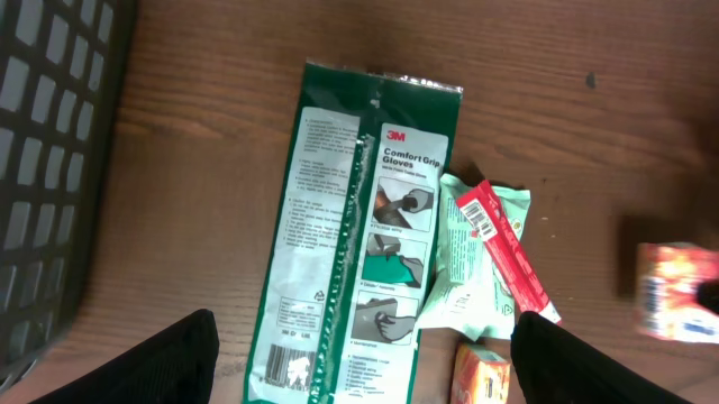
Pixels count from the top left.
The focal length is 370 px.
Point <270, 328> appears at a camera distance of 287 mm.
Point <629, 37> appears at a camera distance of 354 mm.
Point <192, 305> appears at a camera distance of 296 mm.
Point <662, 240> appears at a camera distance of 340 mm.
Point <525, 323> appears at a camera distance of 87 mm.
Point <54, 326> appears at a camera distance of 254 mm.
